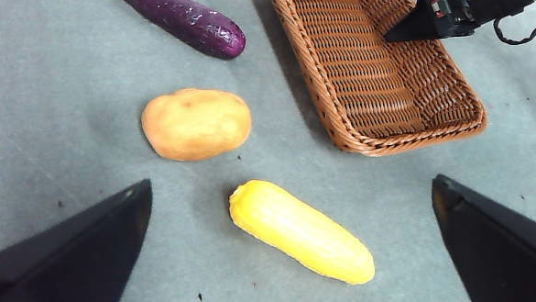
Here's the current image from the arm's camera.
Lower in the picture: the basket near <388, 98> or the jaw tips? The jaw tips.
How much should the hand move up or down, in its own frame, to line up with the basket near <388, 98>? 3.8 inches down.
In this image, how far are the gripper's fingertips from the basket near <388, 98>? 15.4 inches.
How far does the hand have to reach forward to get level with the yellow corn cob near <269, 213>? 6.2 inches.
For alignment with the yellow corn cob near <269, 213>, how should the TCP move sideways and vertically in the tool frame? 0.7 inches to the left and 4.7 inches down.
